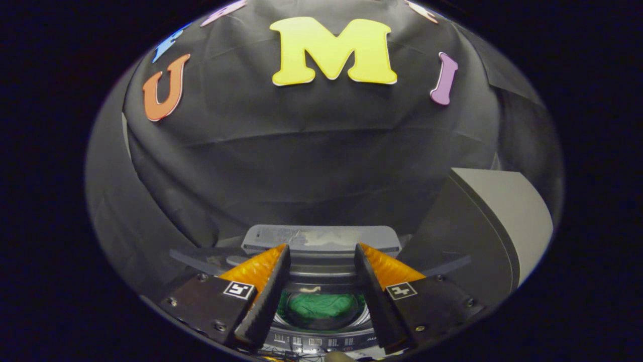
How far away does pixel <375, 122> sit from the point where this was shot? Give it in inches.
17.8 inches
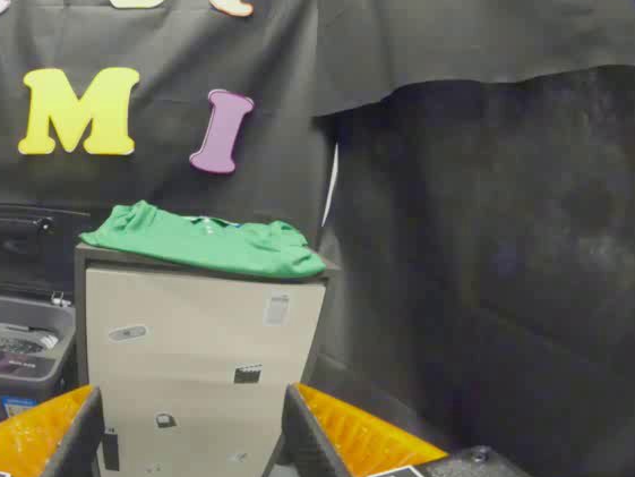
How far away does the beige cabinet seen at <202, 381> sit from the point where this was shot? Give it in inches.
18.6 inches
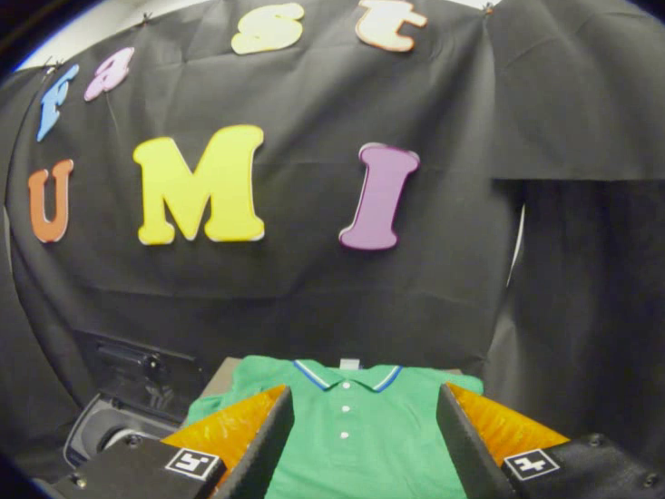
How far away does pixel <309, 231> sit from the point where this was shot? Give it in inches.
26.2 inches
